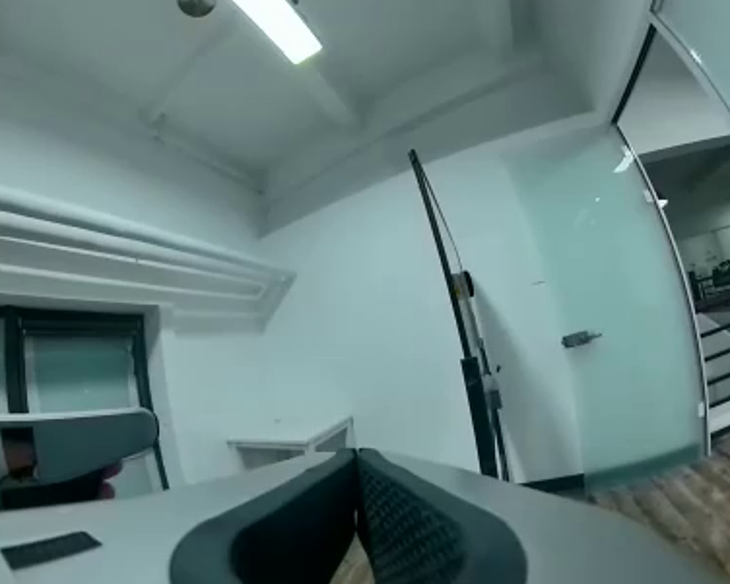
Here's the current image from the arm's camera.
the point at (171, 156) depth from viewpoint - 2.23 meters
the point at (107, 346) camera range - 1.73 meters
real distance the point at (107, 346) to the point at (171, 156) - 1.72 meters
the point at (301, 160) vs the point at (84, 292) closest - the point at (84, 292)
